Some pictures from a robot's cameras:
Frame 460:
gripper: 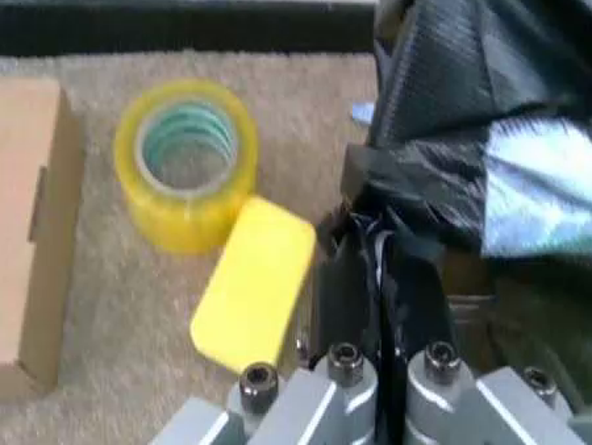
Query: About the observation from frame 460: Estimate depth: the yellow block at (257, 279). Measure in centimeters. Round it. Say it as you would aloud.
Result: thirty-five centimetres
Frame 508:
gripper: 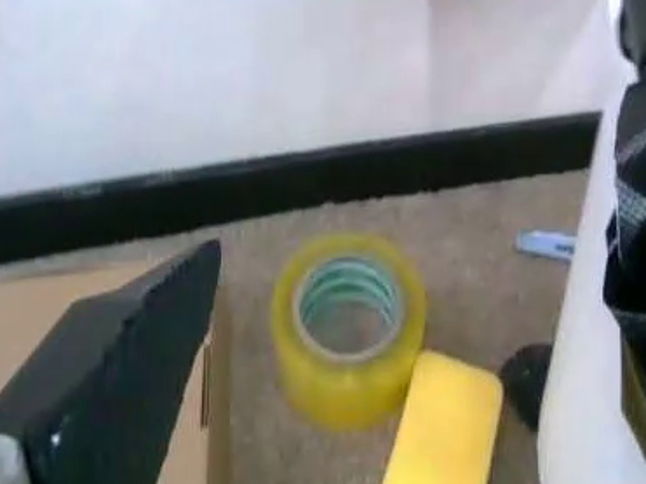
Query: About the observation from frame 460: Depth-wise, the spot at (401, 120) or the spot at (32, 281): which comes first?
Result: the spot at (401, 120)
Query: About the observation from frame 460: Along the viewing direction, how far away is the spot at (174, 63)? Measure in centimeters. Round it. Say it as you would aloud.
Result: forty-eight centimetres
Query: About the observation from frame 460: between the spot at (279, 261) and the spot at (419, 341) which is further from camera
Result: the spot at (279, 261)
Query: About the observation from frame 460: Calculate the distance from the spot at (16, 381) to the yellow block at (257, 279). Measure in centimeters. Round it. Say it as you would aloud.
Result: seventeen centimetres
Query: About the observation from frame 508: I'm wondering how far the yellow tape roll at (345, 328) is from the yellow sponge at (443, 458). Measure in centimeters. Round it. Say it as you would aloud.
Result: thirteen centimetres
